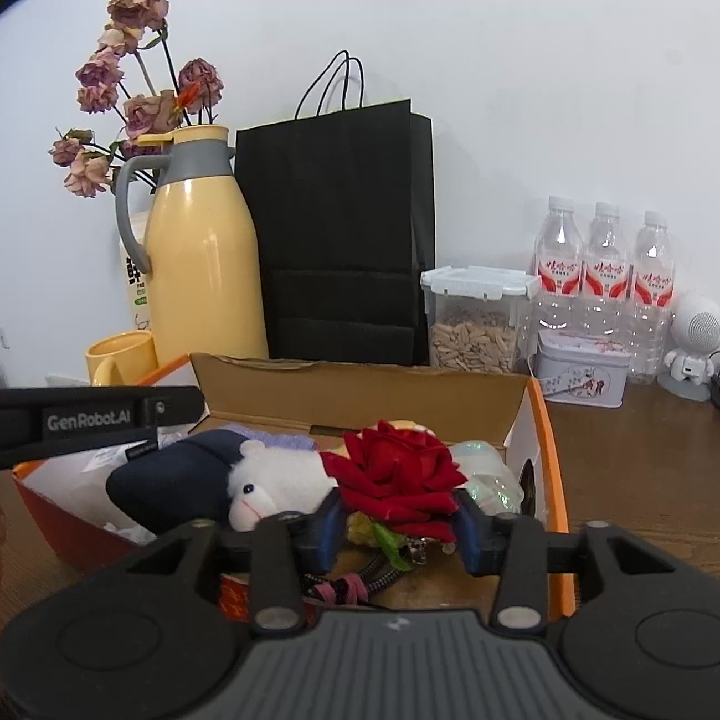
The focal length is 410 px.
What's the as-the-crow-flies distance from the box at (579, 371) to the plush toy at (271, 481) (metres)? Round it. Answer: 0.34 m
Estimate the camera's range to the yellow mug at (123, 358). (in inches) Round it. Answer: 15 in
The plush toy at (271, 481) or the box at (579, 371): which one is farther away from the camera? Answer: The box
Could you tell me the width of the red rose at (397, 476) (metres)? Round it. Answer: 0.04 m
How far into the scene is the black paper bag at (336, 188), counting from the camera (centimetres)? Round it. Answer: 43 cm
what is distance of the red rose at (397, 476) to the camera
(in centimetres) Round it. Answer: 13 cm
